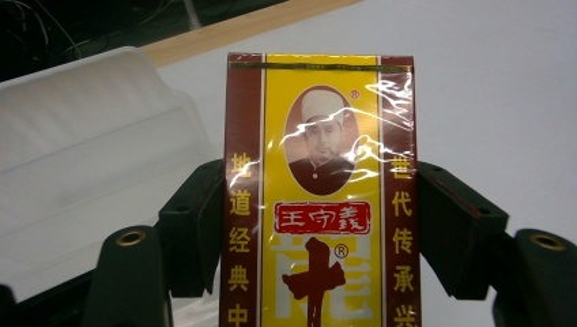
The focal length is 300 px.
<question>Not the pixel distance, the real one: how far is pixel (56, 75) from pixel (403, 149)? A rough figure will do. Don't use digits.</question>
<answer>Twenty-two centimetres.</answer>
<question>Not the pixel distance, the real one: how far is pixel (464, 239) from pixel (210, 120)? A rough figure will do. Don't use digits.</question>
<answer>Twenty-five centimetres.</answer>
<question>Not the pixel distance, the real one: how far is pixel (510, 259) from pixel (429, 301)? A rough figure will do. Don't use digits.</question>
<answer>Fourteen centimetres.</answer>
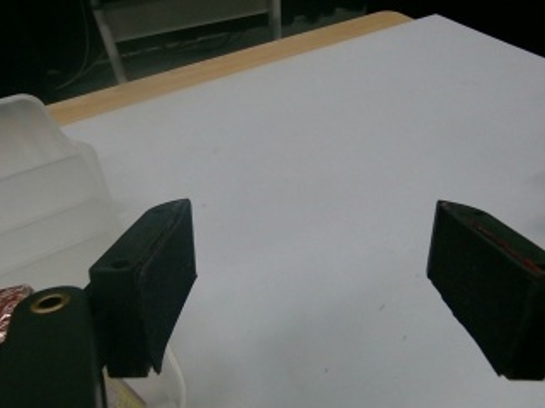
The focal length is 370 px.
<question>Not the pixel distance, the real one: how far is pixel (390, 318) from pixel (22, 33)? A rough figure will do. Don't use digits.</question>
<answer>One hundred forty-five centimetres.</answer>
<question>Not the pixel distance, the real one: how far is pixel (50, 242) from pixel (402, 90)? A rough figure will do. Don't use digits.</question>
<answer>Thirty-six centimetres.</answer>
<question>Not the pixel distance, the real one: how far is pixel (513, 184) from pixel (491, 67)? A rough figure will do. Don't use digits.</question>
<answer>Twenty-one centimetres.</answer>
